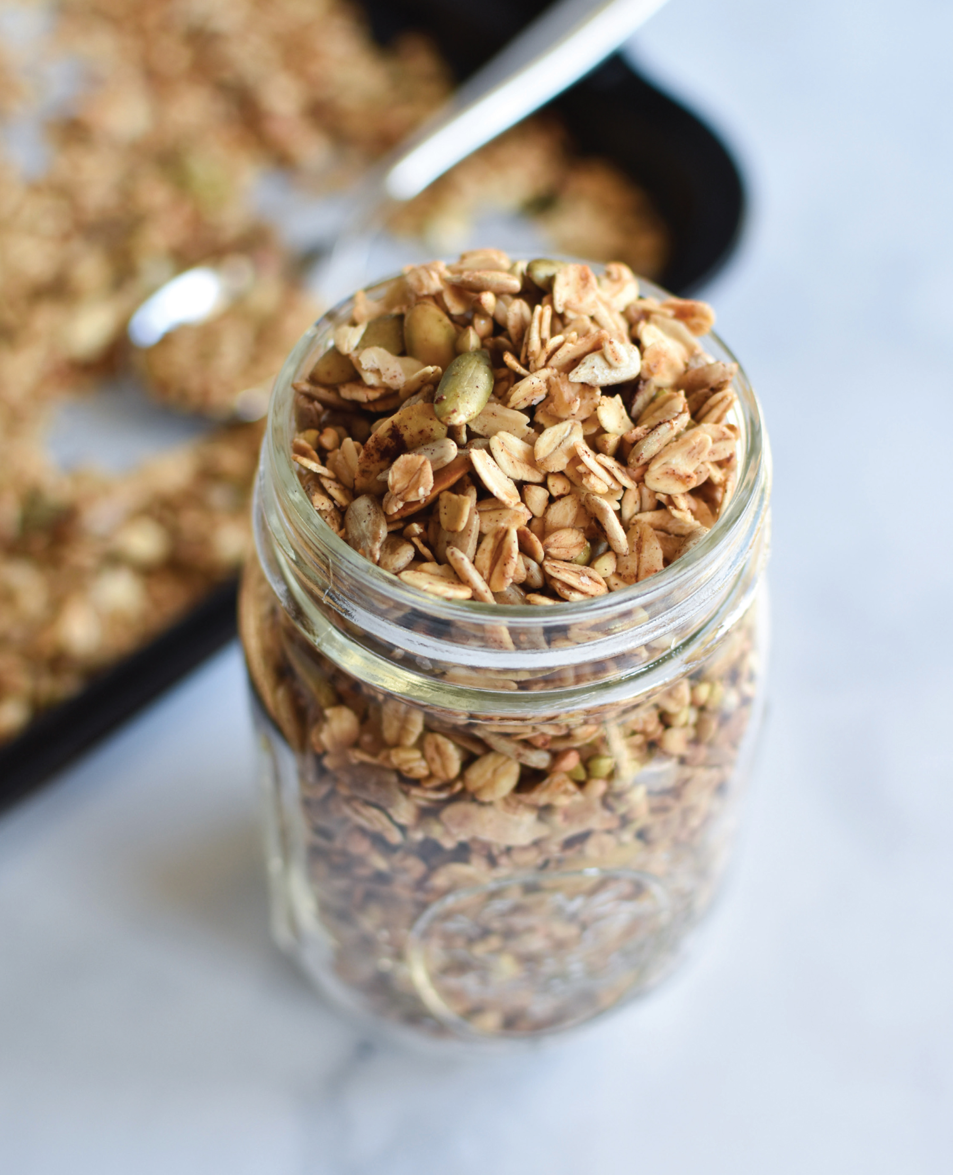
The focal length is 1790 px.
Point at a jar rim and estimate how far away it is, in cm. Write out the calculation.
Pixel: (475, 613)
Endpoints: (256, 511), (739, 553)
Size in the image = sqrt((739 - 256)**2 + (553 - 511)**2) = 485 px
True size ~ 6.9 cm
Depth = focal length * true size / size in the image = 1790 * 6.9 / 485 = 25.5 cm
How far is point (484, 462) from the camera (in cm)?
25.1
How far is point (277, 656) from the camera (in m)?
0.291
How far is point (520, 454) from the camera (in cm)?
25.4
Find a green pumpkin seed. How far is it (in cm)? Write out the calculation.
Pixel: (464, 388)
Endpoints: (446, 423), (484, 351)
Size in the image = sqrt((484 - 446)**2 + (423 - 351)**2) = 81 px
True size ~ 1.2 cm
Depth = focal length * true size / size in the image = 1790 * 1.2 / 81 = 26.5 cm
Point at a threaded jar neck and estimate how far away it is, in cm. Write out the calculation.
Pixel: (470, 627)
Endpoints: (262, 564), (745, 606)
Size in the image = sqrt((745 - 262)**2 + (606 - 564)**2) = 485 px
True size ~ 6.9 cm
Depth = focal length * true size / size in the image = 1790 * 6.9 / 485 = 25.5 cm
